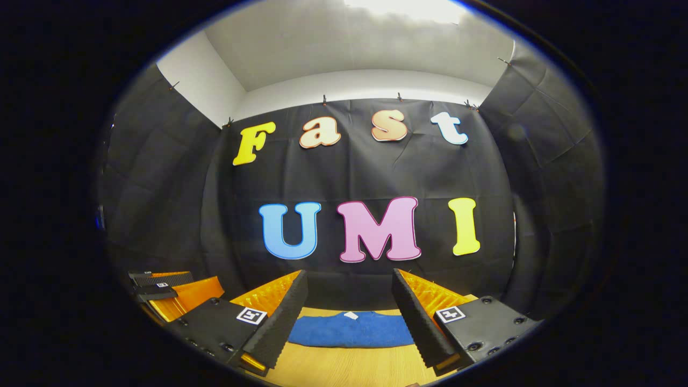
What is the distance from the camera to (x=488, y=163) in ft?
2.398

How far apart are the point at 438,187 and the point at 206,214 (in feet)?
4.327

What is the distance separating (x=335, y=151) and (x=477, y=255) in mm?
982

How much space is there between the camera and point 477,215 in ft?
2.210

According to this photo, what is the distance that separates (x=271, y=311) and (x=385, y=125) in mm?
1055

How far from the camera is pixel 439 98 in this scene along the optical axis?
1.095 m

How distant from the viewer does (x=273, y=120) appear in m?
1.060

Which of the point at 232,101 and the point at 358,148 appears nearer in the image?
the point at 358,148

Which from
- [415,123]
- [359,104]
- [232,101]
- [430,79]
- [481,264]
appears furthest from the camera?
[232,101]

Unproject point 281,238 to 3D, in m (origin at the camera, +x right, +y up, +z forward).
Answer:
(-0.325, -0.233, 0.806)

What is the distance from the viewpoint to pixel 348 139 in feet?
2.986

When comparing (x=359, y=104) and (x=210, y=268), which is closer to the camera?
(x=210, y=268)

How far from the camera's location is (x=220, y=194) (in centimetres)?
92.4

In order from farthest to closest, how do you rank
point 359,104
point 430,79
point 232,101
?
point 232,101, point 430,79, point 359,104

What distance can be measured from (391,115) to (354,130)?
0.279 m

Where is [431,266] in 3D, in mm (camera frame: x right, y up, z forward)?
(393, -359, 660)

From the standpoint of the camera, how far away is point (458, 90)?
1.098 m

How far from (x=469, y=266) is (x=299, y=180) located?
1025mm

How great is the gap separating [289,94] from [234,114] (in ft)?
2.484

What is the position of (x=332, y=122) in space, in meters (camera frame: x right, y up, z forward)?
(-0.082, 0.532, 0.980)

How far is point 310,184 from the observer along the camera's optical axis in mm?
874

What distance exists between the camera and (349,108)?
1016mm
